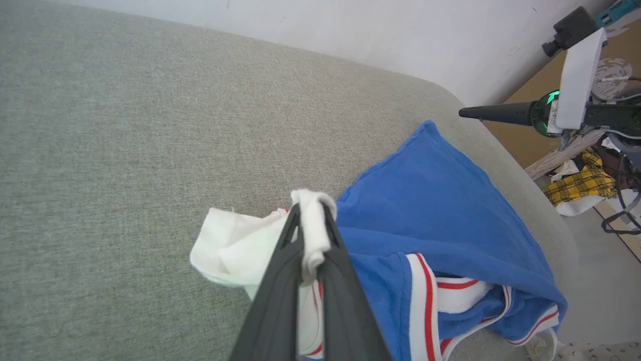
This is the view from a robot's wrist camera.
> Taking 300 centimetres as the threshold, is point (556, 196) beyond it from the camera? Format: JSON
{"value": false}
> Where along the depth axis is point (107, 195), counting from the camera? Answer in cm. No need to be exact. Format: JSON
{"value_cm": 15}
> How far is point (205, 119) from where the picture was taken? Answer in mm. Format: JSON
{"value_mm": 213}
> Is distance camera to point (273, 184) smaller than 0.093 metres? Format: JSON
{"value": false}
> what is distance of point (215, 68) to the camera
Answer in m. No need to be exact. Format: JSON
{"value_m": 0.27}
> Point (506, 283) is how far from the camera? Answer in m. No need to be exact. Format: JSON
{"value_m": 0.21}
